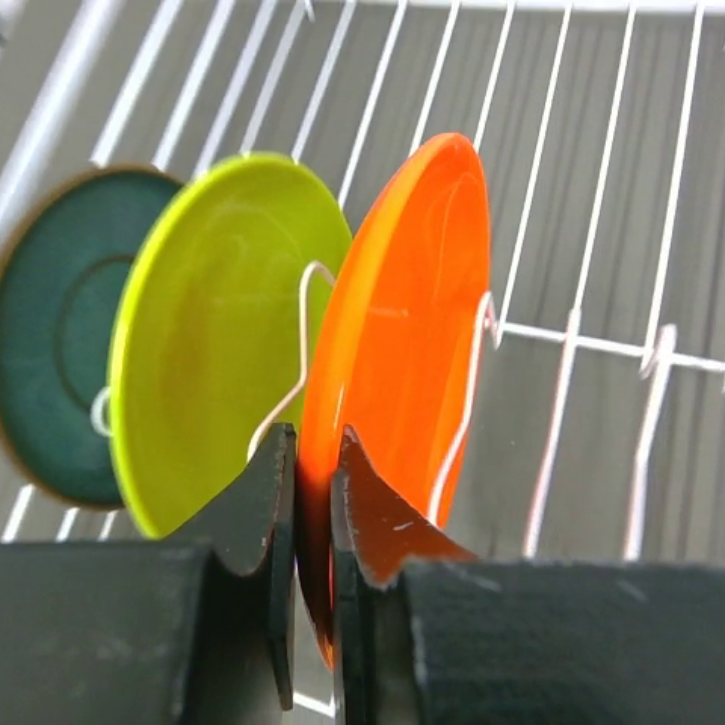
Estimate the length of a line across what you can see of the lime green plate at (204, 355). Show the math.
Physical span ≈ 13.1 cm
Edges: (137, 523), (279, 155)
Apparent span = √((279 - 137)² + (523 - 155)²) = 394 px
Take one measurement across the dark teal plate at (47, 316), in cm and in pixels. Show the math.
Physical span ≈ 11.4 cm
Edges: (36, 483), (94, 170)
Apparent span = √((94 - 36)² + (483 - 170)²) = 318 px
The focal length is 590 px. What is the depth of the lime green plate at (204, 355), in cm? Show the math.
Depth = focal length × physical span / apparent span = 590 × 13.1 / 394 = 19.6 cm
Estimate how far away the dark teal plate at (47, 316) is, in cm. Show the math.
Depth = focal length × physical span / apparent span = 590 × 11.4 / 318 = 21.2 cm
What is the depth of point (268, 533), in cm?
8.1
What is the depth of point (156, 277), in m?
0.169
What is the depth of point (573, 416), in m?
0.262
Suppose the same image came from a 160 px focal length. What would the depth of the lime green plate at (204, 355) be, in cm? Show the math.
Depth = focal length × physical span / apparent span = 160 × 13.1 / 394 = 5.3 cm
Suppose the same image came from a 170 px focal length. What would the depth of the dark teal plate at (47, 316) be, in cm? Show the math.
Depth = focal length × physical span / apparent span = 170 × 11.4 / 318 = 6.1 cm
